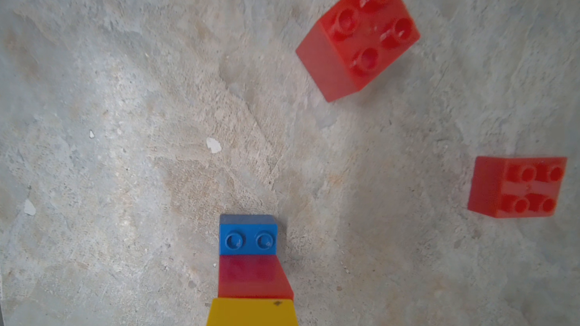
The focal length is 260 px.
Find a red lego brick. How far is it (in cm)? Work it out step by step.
Location: (365, 32)
Edges: (332, 7), (386, 67)
Apparent size = √((386 − 332)² + (67 − 7)²) = 81 px
Physical size ≈ 3.2 cm
Distance = focal length × physical size ÷ apparent size = 260 × 3.2 ÷ 81 = 10.3 cm
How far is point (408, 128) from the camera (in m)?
0.156
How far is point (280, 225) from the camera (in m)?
0.163
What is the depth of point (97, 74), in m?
0.140
